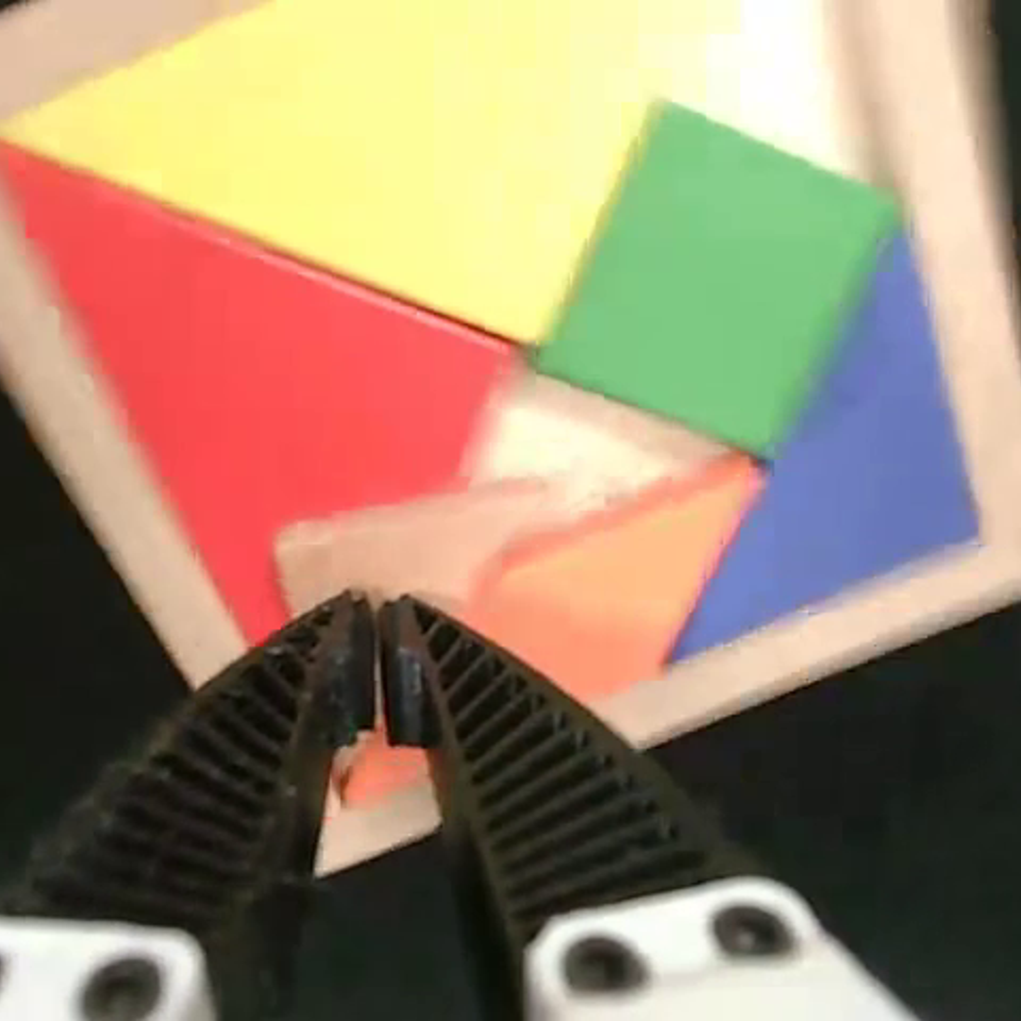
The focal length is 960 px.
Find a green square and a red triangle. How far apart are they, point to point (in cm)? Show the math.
Green square: at (730, 260), depth ≈ 12.2 cm
Red triangle: at (286, 394), depth ≈ 12.4 cm
Gap in the image plane ≈ 5.9 cm
Depth gap = 12.4 - 12.2 = 0.2 cm
Straight-line distance = sqrt(gap in the image plane^2 + depth gap^2) = sqrt(5.9^2 + 0.2^2) = 5.9 cm
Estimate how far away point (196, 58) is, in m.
0.11
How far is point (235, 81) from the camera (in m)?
0.11
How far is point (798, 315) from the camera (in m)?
0.12
